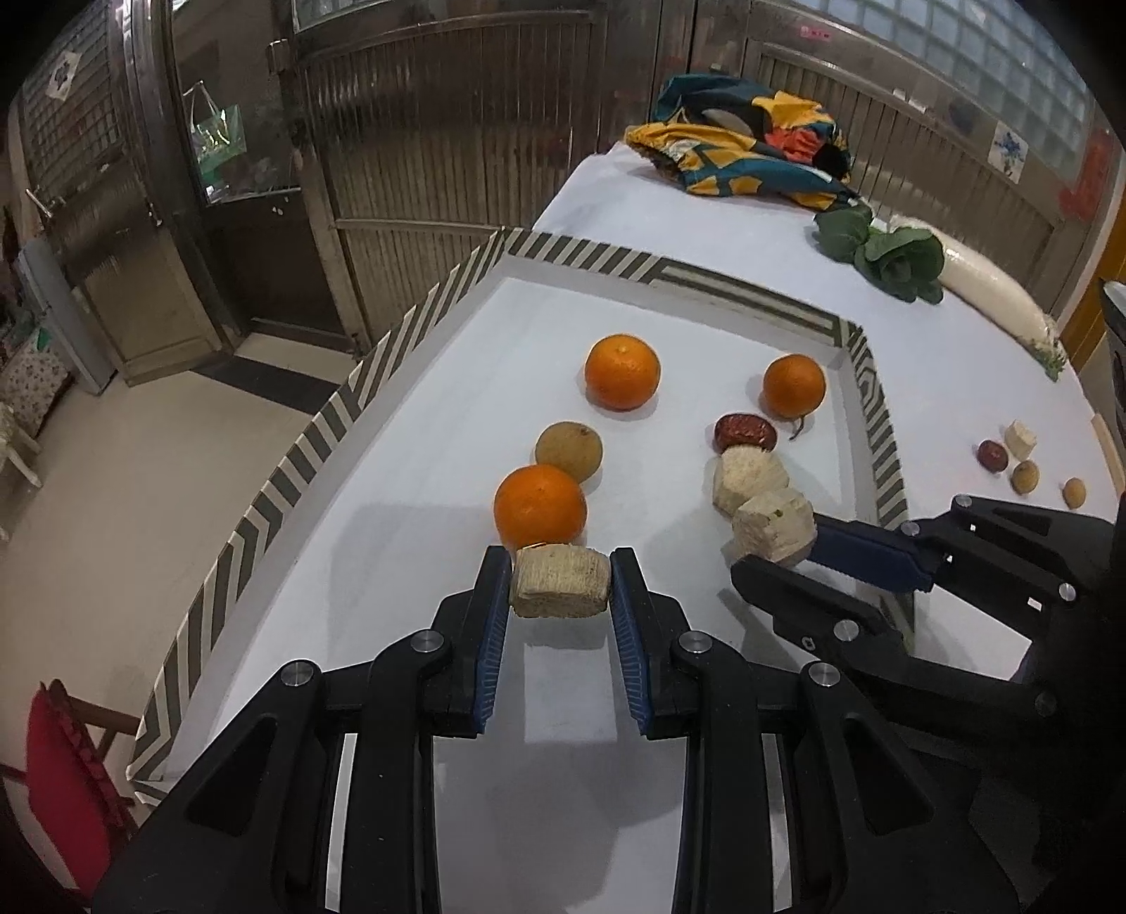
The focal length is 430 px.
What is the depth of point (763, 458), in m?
0.159
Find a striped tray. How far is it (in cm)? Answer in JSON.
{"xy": [842, 461], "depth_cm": 18.2}
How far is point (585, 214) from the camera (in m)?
0.340
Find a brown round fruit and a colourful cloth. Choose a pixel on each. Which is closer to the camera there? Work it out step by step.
Brown round fruit: pixel (568, 446), depth ≈ 15.6 cm
Colourful cloth: pixel (721, 134), depth ≈ 35.2 cm
Compare the depths: 15.6 < 35.2
Closer to the camera: brown round fruit
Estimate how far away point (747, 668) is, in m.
0.069
